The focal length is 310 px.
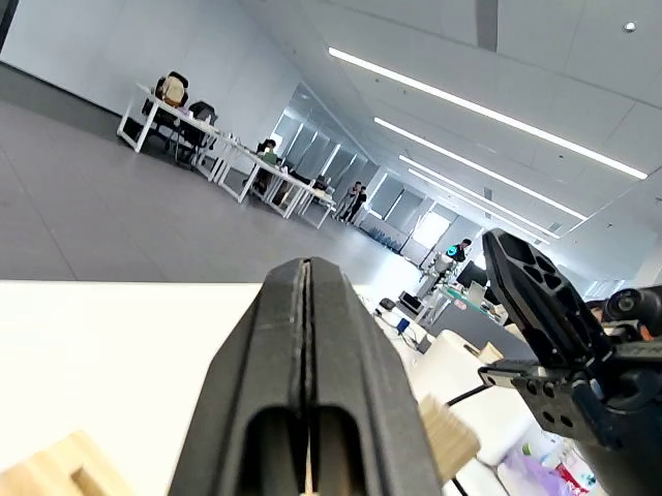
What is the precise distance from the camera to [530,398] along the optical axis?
0.18 meters

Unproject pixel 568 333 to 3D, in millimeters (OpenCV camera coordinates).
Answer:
(123, 38, 159)

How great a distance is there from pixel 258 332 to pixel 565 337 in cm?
16.9

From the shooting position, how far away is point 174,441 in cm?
33.8

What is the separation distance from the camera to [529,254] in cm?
17.7

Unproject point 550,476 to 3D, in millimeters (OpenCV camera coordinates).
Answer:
(466, 452, 646)

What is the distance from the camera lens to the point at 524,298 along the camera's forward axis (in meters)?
0.17

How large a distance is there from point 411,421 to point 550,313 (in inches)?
5.82

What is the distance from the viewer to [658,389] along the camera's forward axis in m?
0.13

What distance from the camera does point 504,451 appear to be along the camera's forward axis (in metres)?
0.68

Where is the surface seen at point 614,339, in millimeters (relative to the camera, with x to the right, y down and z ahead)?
(151, 42, 163)

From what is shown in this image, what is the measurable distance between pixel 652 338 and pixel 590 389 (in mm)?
47

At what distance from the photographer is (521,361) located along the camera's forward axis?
20.9cm

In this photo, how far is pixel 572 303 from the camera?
0.16 meters

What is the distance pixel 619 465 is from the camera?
145mm
